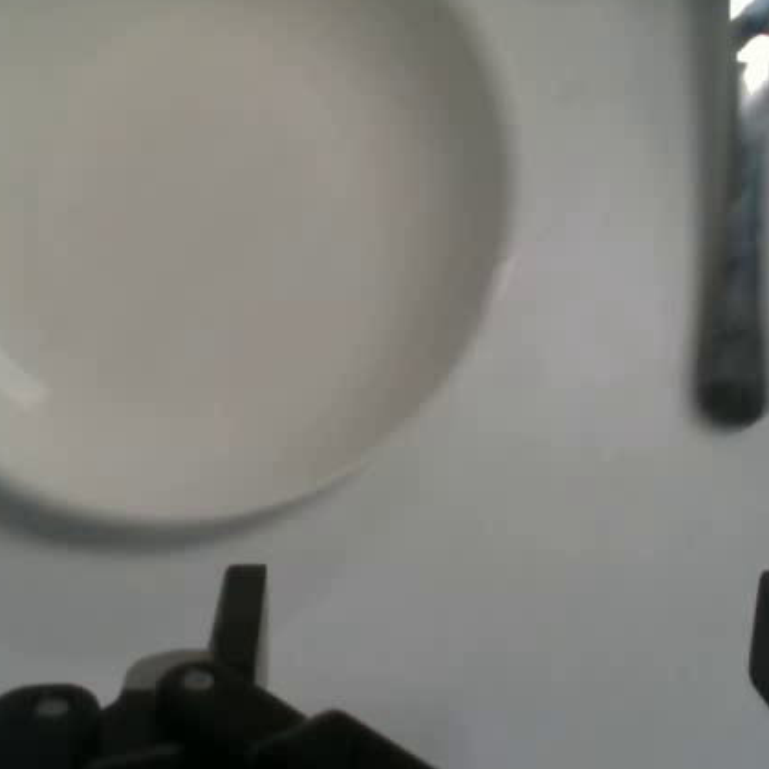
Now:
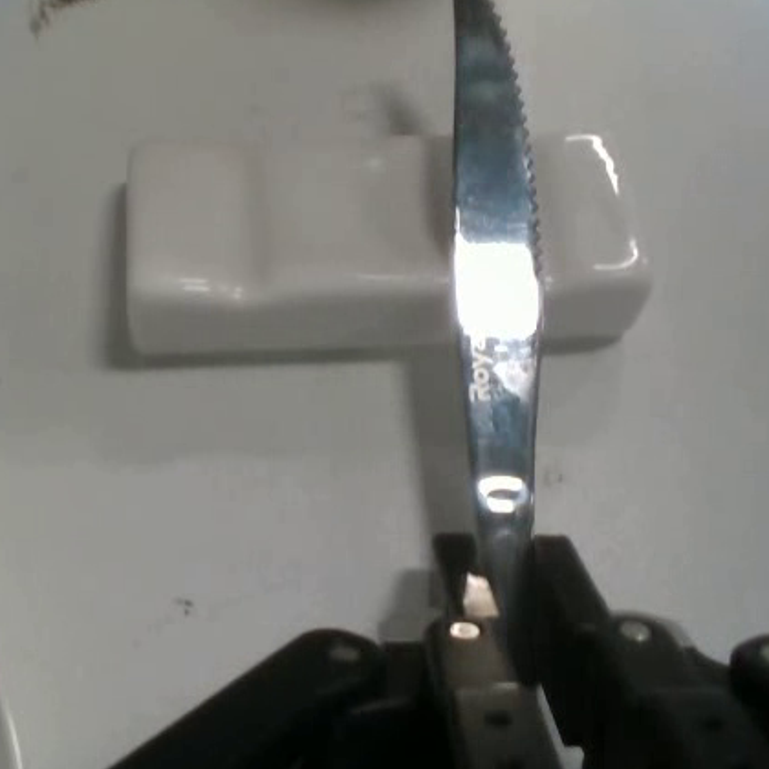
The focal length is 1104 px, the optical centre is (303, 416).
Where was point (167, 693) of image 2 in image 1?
[537, 148]
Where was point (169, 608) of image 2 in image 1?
[540, 102]
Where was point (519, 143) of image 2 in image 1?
out of view
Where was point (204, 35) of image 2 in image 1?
out of view
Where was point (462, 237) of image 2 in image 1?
out of view
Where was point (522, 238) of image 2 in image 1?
out of view
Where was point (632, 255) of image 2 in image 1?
out of view
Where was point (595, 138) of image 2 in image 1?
out of view
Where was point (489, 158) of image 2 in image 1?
out of view
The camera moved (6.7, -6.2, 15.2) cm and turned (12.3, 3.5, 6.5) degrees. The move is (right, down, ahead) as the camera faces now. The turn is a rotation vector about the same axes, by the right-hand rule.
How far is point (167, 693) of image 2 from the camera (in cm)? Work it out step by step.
Match in image 1: (537, 148)
Lens distortion: small
Corrected for the turn = (537, 148) rotated by (-12.3, -3.5, -6.5) degrees = (444, 371)
Shift in y = 371 - 693 = -322 px
Pixels from centre = 371 - 416 = -45 px
Depth = (focal length * move down - pixels from centre * move ahead) / shift = (1104 * (-6.2) - (-45) * 15.2) / (-322) = (-6844.8 - (-684)) / (-322) = -6160.8 / (-322) = 19.1 cm
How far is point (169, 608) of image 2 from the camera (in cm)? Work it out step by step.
Match in image 1: (540, 102)
Lens distortion: small
Corrected for the turn = (540, 102) rotated by (-12.3, -3.5, -6.5) degrees = (440, 329)
Shift in y = 329 - 608 = -279 px
Pixels from centre = 329 - 416 = -87 px
Depth = (focal length * move down - pixels from centre * move ahead) / shift = (1104 * (-6.2) - (-87) * 15.2) / (-279) = (-6844.8 - (-1322.4)) / (-279) = -5522.4 / (-279) = 19.8 cm
